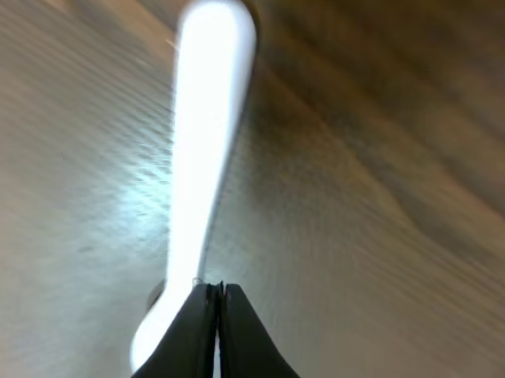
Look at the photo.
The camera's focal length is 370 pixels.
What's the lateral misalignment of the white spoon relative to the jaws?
Right by 0.2 cm.

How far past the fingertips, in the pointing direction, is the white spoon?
Around 5.1 cm.

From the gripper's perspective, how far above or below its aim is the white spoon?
Up by 5.7 cm.

